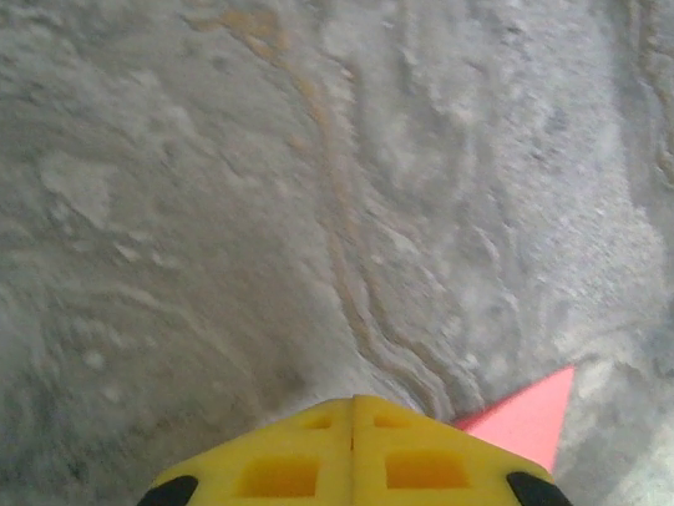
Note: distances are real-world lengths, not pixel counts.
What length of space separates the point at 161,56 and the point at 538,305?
12.2cm

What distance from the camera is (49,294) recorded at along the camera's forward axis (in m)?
0.07

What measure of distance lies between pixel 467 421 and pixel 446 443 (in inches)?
2.89

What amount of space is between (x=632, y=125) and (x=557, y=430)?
0.354 feet

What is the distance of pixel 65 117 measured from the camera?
2.46 inches

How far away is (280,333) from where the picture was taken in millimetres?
92

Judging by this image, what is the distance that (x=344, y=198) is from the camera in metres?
0.09

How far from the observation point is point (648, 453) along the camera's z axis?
249 millimetres

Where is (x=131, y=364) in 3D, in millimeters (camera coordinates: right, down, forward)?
(-32, 18, 77)

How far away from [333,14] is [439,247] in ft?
0.18

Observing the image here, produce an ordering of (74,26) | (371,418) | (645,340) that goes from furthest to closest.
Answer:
(645,340) → (371,418) → (74,26)

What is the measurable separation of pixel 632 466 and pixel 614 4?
21.9 cm

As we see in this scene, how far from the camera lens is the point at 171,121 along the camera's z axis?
0.230 ft

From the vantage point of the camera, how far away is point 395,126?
3.69 inches

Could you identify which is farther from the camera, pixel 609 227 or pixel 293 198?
pixel 609 227

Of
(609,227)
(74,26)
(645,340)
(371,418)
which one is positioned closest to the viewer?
(74,26)

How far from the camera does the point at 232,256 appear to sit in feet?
0.27

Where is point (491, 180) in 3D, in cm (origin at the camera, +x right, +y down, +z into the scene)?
(3.6, -1.7, 11.5)

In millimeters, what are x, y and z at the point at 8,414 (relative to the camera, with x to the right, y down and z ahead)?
(-46, 23, 69)

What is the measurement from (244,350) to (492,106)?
0.07 meters

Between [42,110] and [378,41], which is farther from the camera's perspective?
[378,41]

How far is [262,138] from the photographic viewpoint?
0.08 meters

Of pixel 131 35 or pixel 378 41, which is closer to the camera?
pixel 131 35
